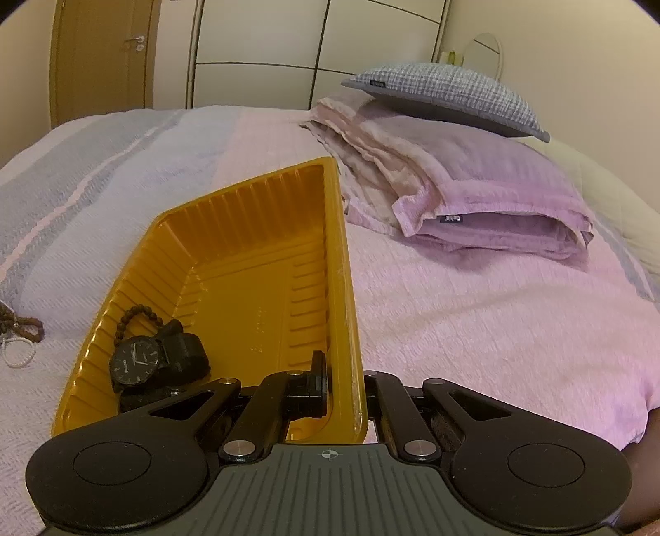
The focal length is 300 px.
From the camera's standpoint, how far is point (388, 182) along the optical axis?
0.48 m

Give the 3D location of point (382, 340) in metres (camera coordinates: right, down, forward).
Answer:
(0.048, 0.052, 0.275)

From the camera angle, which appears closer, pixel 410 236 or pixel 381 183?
pixel 410 236

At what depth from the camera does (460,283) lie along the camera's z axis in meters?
0.37

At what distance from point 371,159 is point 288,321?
0.42m

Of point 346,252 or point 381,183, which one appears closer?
point 346,252

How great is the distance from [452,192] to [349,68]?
6.671 feet

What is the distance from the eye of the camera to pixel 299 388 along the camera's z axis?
98 millimetres

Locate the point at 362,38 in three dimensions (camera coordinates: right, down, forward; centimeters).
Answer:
(23.6, -174.1, 165.9)

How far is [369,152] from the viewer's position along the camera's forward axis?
1.762ft

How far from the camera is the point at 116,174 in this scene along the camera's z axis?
18.10 inches

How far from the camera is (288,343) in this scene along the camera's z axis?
196 mm

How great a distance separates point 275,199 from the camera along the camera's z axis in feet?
0.88

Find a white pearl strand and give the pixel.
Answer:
[19, 365]

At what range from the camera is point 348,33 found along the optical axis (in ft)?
5.32

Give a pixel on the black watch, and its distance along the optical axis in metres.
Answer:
[136,363], 0.172 metres

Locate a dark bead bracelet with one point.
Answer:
(138, 314)

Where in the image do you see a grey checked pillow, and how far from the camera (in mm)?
(446,95), 484 mm

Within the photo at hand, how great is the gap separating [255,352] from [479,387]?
19.7 centimetres

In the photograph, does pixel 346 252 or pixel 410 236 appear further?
pixel 410 236

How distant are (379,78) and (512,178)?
33.6 cm
